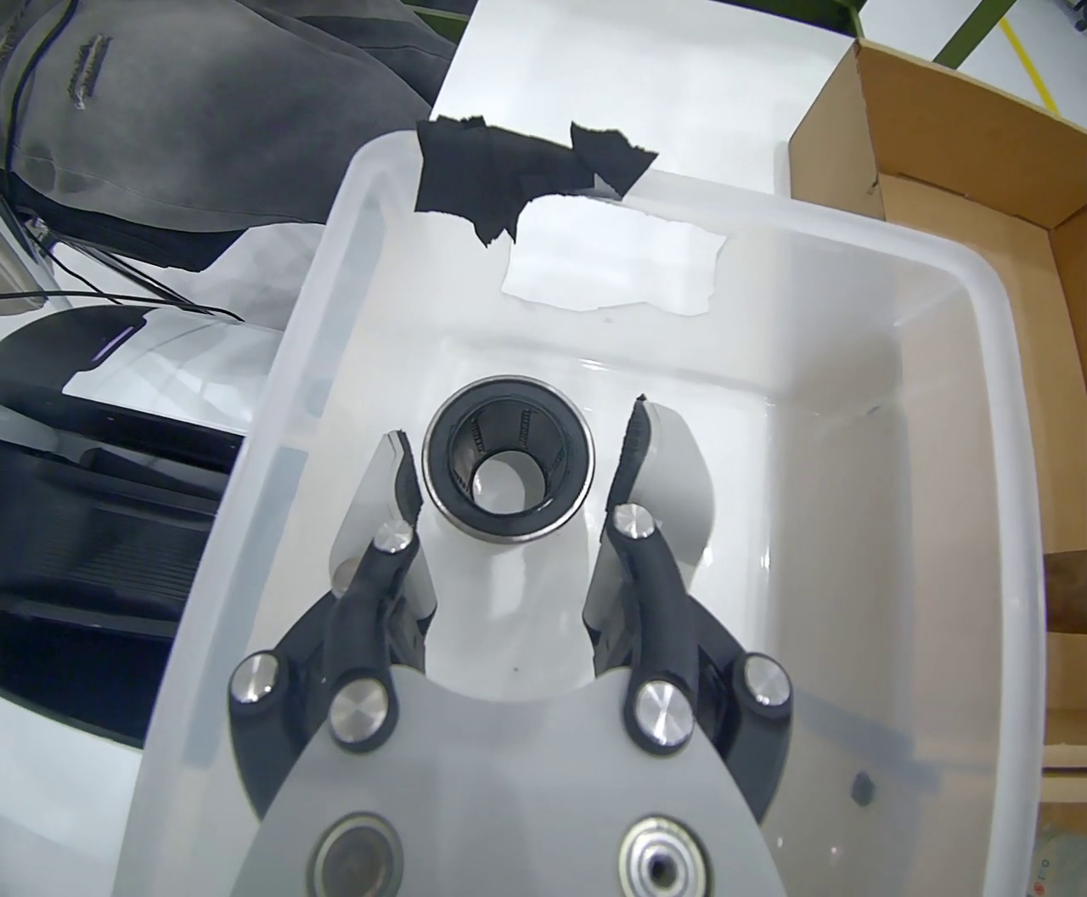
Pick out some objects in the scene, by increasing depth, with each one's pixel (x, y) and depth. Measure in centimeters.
- black tape: [475, 171], 12.0 cm
- clear plastic bin: [849, 389], 15.7 cm
- gray fabric bag: [189, 115], 28.9 cm

